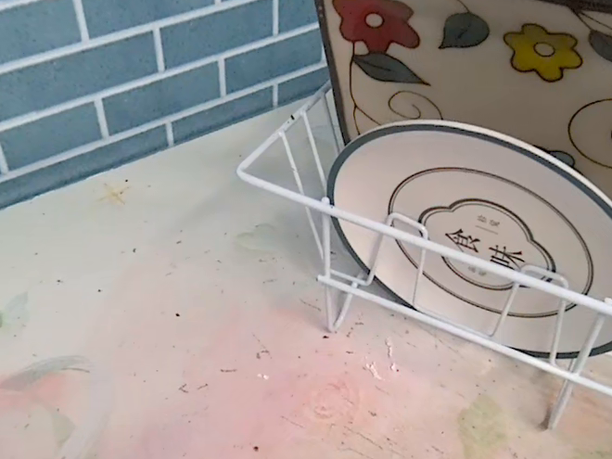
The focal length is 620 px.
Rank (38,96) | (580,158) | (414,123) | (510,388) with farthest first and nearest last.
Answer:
1. (38,96)
2. (510,388)
3. (580,158)
4. (414,123)

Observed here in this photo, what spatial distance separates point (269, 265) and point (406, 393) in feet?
0.478

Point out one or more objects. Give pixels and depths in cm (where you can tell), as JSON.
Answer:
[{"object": "small round white emblem plate", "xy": [489, 247]}, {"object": "floral rounded-square plate", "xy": [566, 92], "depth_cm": 30.7}]

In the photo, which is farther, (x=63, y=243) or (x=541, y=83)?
(x=63, y=243)

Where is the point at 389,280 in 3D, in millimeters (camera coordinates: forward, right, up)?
(419, 55, -36)

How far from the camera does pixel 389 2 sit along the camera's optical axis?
1.037 ft

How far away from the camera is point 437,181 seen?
0.334 m

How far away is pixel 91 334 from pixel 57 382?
0.136ft

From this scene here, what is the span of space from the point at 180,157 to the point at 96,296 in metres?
0.174

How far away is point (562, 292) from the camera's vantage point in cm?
29.0

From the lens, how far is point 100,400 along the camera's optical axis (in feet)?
1.233

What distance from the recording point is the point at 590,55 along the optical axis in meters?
0.285

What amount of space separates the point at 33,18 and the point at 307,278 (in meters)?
0.280

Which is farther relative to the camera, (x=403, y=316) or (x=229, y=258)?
(x=229, y=258)

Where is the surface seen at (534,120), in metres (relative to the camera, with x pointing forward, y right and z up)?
(0.330, 0.115, 0.048)

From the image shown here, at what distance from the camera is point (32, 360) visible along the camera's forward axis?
0.399m

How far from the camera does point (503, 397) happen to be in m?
0.382

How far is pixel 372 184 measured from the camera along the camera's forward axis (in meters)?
0.354
